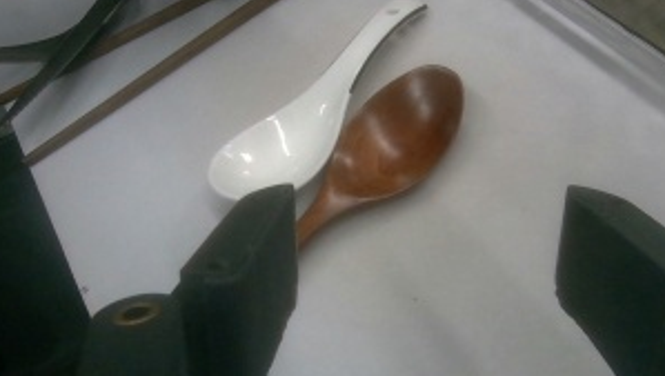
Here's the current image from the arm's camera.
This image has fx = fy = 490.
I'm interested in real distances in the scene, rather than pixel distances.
1. I'm wondering how far pixel [205, 214] is from pixel [588, 292].
Approximately 0.156m.
2. What's the distance from my viewpoint to pixel [599, 92]?
Approximately 0.194m.
3. Which of pixel [139, 27] and pixel [205, 214] is at the front, depth-wise?
Pixel [205, 214].
4. In this picture, how far from the camera is pixel [112, 248]?
Approximately 0.207m.
